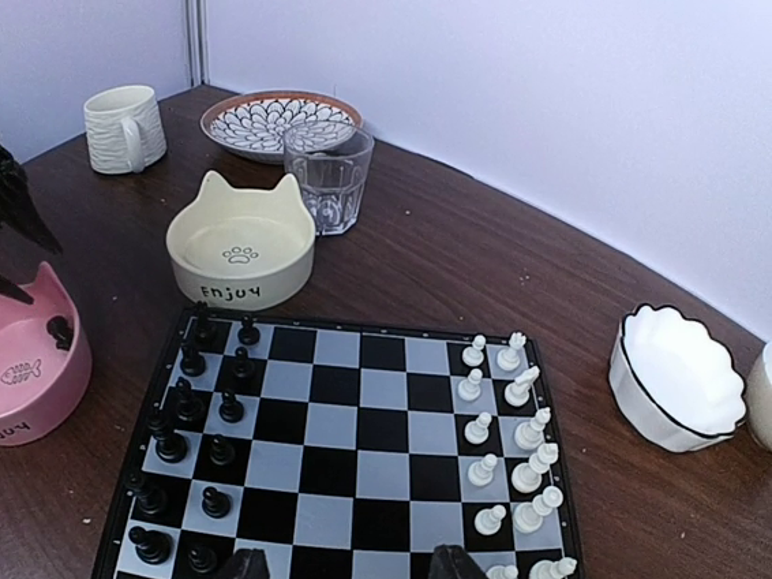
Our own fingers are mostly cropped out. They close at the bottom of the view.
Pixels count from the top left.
Moving forward 50 cm along where it's aimed, does the hand stay short of the cream cat bowl located at (240, 245)?
A. No
B. Yes
=> A
If you want to line up with the cream cat bowl located at (240, 245), is it a left or a right move?
A. right
B. left
=> B
How far would my fingertips travel in a straight line to get to the checked board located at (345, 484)?
A. 52 cm
B. 90 cm
C. 30 cm
D. 17 cm
=> D
How far away from the fingertips is the pink bowl located at (12, 387)?
A. 16 cm
B. 31 cm
=> B
